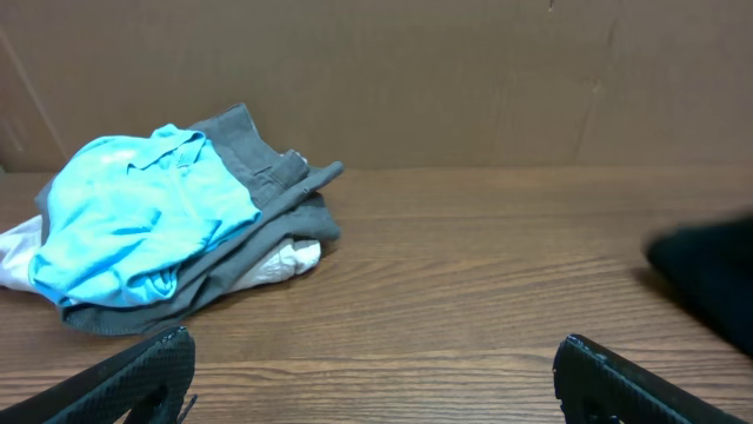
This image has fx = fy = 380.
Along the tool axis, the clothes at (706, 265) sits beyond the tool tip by 21.4 cm.
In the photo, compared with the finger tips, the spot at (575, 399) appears lower.
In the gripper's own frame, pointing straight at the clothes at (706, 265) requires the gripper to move down.
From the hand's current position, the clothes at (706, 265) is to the right.
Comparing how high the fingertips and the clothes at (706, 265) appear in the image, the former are lower.
